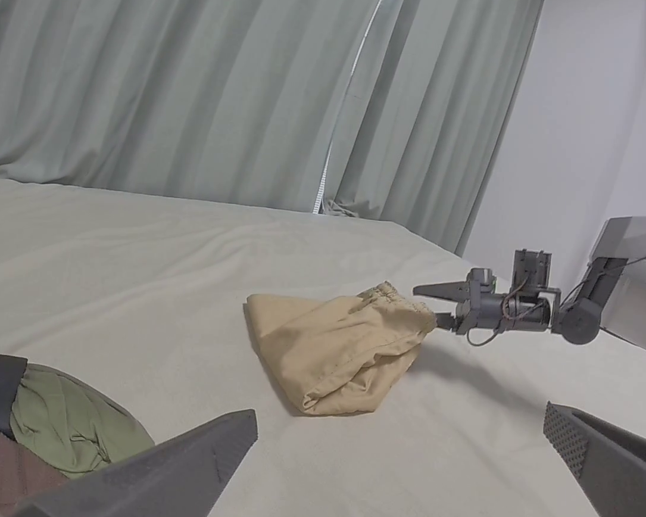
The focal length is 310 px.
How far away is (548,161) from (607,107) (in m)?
0.586

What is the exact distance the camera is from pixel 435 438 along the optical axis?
1.080 feet

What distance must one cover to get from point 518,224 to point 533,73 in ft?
3.865

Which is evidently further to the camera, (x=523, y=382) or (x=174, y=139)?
(x=174, y=139)

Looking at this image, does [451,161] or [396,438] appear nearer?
[396,438]

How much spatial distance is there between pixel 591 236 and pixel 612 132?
750 mm

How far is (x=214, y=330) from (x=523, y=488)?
455 mm

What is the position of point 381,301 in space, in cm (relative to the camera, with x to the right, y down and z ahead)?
(8.9, 6.6, 46.7)

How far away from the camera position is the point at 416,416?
363mm

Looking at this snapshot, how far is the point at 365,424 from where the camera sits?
33.9 centimetres

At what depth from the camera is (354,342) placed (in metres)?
0.398

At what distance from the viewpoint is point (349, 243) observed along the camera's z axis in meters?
1.091

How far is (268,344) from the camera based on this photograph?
416 mm

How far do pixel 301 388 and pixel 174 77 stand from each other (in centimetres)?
106.5

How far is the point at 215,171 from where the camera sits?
45.79 inches

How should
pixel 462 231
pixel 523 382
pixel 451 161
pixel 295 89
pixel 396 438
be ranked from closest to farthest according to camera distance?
pixel 396 438 < pixel 523 382 < pixel 295 89 < pixel 451 161 < pixel 462 231

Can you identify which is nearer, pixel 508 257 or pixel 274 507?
pixel 274 507

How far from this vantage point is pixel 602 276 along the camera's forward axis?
1.002 ft

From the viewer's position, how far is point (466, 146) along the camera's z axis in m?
1.759

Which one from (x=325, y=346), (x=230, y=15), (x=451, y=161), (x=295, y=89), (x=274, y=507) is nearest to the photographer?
(x=274, y=507)

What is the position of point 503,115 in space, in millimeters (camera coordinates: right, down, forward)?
(1253, -1049, 1844)

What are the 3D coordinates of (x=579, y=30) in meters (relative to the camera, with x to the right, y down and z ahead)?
(1.762, -1.719, 1.419)

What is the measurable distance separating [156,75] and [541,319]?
125.3 cm
